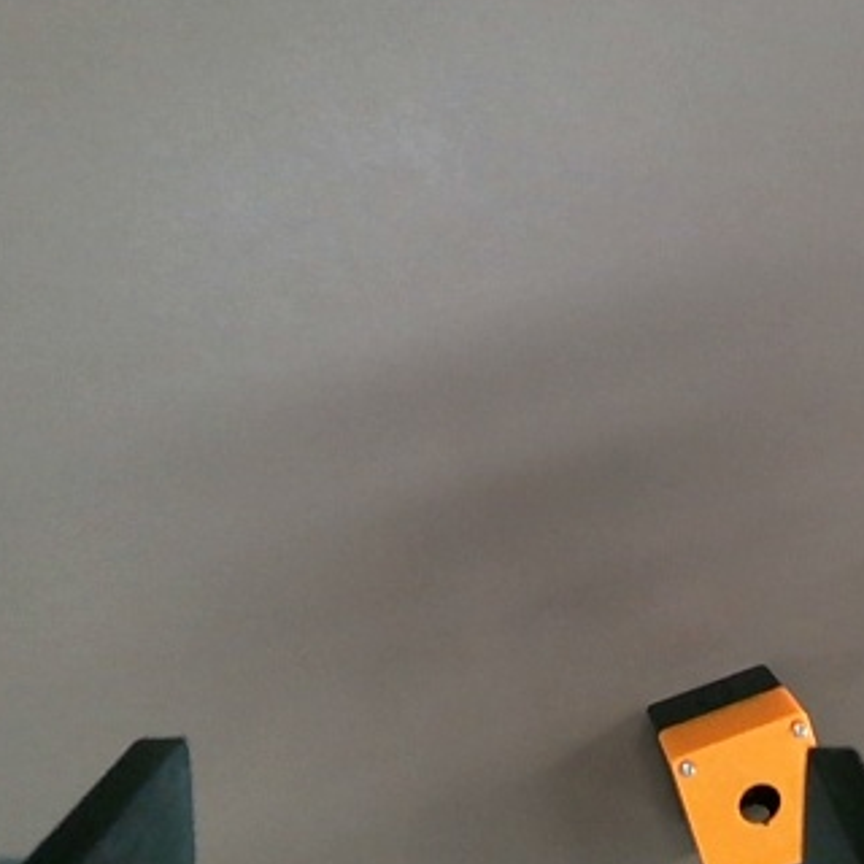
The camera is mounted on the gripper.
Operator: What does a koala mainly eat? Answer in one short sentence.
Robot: A koala mainly eats eucalyptus leaves.
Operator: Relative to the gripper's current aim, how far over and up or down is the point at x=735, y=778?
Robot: 3.7 inches right / 6.7 inches down.
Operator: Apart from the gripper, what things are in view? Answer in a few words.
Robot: Orange and black box, plain grey surface
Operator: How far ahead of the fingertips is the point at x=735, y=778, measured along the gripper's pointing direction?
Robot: About 13.1 inches.
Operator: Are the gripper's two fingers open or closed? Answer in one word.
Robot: Open
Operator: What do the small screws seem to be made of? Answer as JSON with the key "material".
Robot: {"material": "metal"}
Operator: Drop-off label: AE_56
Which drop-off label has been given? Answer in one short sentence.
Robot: The drop-off label is AE_56.
